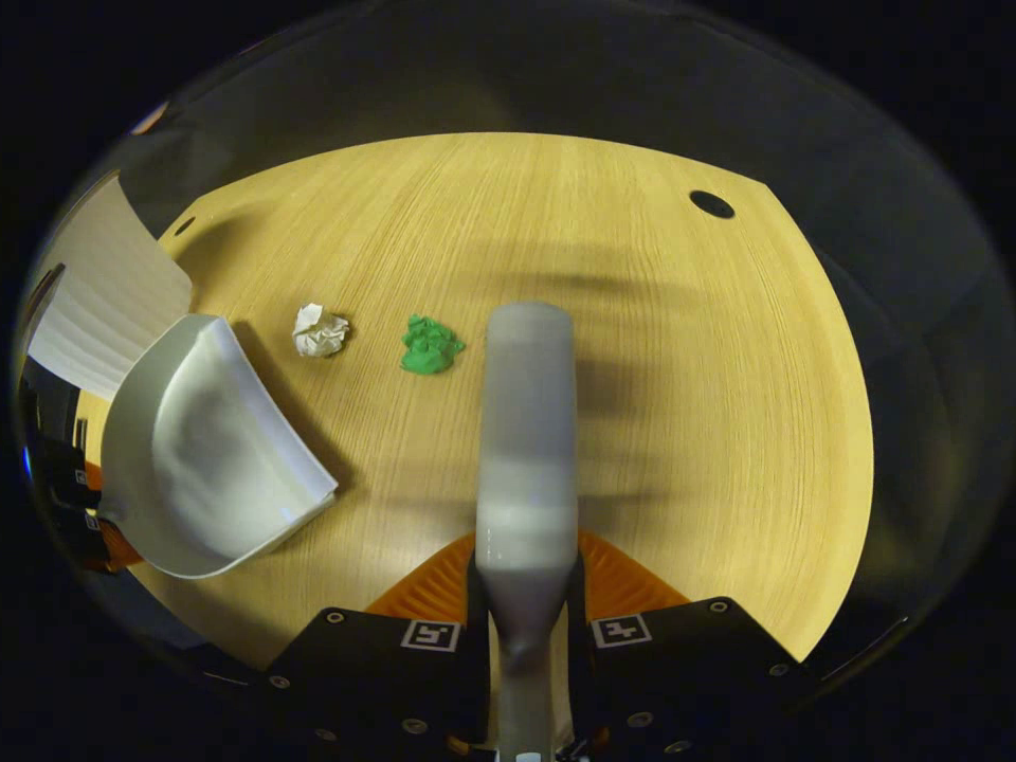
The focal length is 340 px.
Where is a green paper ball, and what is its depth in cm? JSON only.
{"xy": [430, 346], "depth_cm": 18.5}
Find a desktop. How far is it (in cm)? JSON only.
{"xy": [679, 402], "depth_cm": 18.3}
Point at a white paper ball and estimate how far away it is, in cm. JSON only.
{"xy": [320, 329], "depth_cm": 18.9}
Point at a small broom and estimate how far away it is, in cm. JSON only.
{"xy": [527, 423], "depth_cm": 11.5}
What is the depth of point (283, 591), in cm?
14.2
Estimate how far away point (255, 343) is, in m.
0.20
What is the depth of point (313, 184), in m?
0.28
